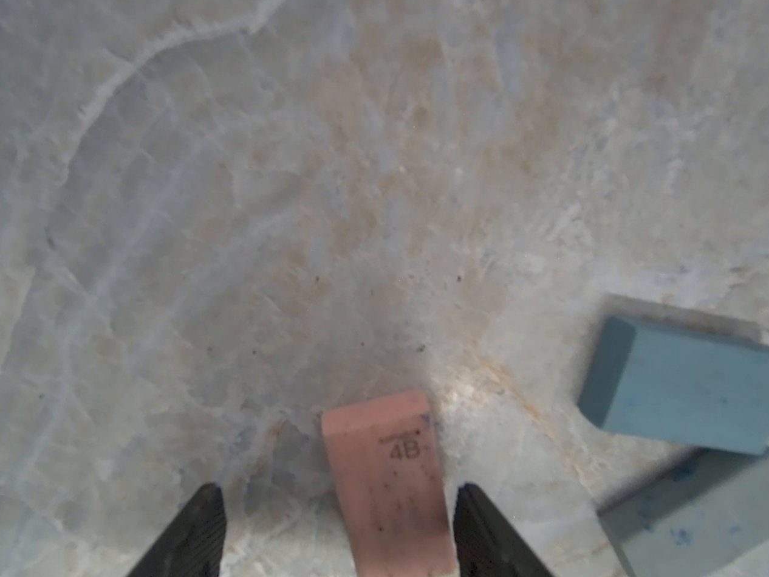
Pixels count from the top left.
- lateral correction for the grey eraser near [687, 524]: right
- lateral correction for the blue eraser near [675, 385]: right
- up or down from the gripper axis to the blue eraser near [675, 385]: up
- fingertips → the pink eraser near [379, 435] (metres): 0.018
